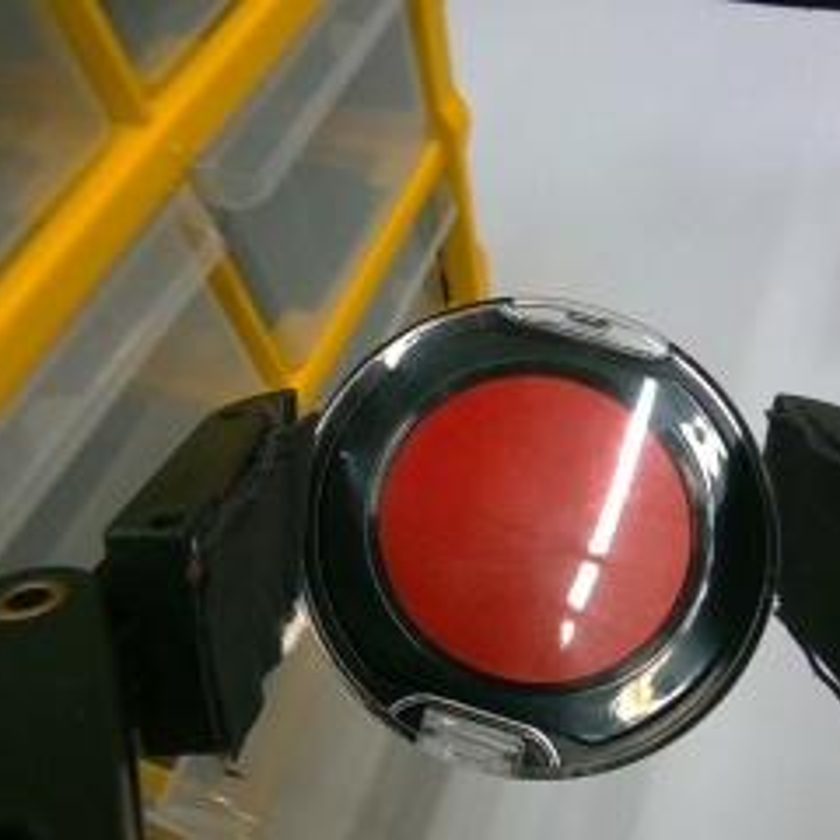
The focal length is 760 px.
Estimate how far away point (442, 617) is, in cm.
8.1
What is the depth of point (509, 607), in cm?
8.1
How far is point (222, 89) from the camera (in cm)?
16.9
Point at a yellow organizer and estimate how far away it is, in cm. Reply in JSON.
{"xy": [89, 176], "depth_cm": 14.8}
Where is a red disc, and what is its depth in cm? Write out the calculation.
Position in the image: (537, 537)
Edge pixels: (379, 528), (687, 528)
Span in the image = 687 - 379 = 308 px
Real span ≈ 3.4 cm
Distance from the camera = focal length × real span / span in the image = 760 × 3.4 / 308 = 8.4 cm
